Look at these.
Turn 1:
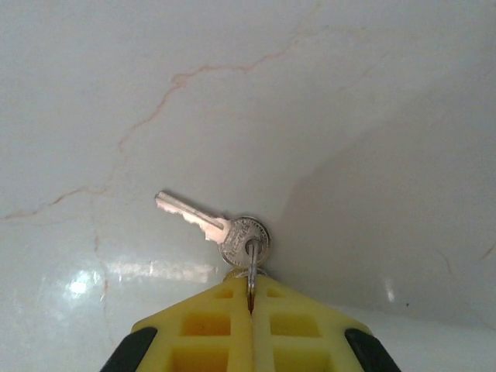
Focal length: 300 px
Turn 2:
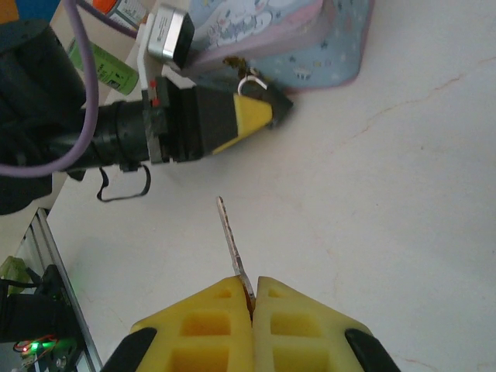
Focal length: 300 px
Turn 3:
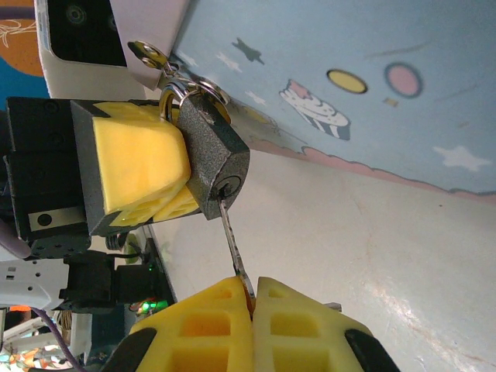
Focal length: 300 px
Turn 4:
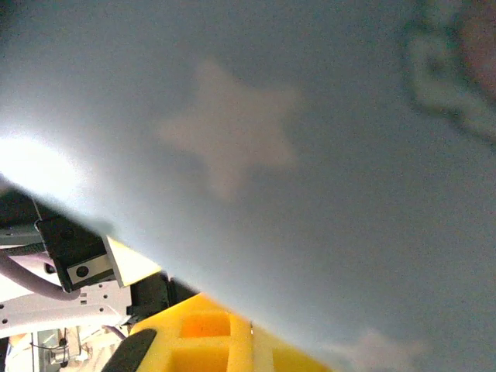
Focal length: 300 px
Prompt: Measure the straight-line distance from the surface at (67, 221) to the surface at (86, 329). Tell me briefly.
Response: roughly 140.5 centimetres

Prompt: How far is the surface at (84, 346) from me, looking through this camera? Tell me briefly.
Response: I'd say 127.2 centimetres.

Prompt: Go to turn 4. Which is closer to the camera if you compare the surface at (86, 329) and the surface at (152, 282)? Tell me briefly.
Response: The nearer one is the surface at (152, 282).

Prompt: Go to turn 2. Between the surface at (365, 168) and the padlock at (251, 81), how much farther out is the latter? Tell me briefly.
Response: Close to 4.2 centimetres.

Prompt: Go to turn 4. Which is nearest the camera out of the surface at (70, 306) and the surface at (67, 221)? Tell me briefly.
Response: The surface at (67, 221) is nearer.

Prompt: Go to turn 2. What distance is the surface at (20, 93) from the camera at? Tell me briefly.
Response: Depth: 21.1 centimetres.

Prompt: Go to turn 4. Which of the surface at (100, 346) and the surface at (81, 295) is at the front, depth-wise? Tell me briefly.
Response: The surface at (81, 295), by the look of it.

